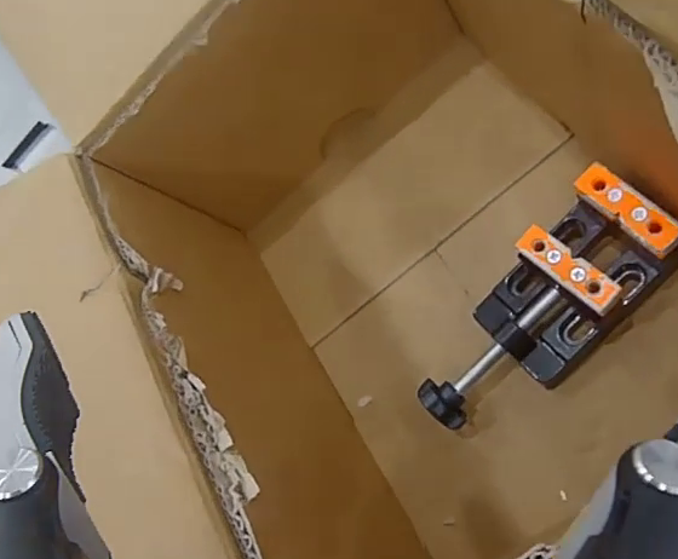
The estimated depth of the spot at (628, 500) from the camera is 0.08 meters.
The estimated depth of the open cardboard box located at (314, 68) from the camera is 0.37 meters.
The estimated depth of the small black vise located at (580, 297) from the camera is 0.30 meters.
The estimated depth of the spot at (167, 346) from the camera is 0.28 meters.
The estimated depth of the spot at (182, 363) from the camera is 0.28 meters.
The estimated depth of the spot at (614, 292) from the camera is 0.29 meters.
